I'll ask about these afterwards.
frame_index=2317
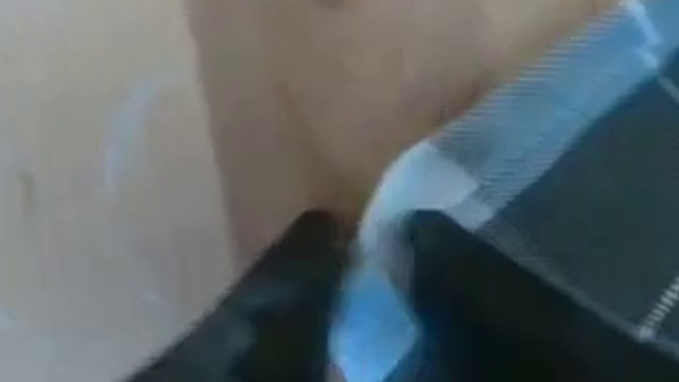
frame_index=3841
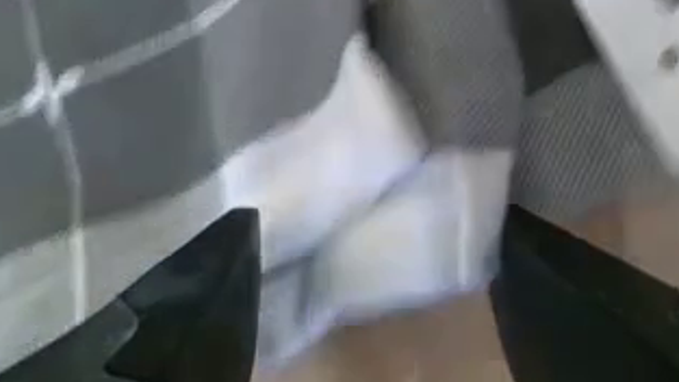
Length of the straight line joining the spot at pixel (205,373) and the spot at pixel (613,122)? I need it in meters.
around 0.076 meters
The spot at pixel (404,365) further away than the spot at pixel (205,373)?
yes
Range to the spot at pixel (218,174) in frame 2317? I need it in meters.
around 0.098 meters
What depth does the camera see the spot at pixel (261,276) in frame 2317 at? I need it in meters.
around 0.080 meters
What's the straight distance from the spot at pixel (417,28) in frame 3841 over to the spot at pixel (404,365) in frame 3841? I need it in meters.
around 0.057 meters
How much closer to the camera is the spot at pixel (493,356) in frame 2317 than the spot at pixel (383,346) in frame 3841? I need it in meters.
0.055 meters
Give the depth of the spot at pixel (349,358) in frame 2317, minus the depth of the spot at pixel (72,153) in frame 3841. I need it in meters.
-0.040 meters
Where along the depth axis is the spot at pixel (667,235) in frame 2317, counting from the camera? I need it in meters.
around 0.106 meters
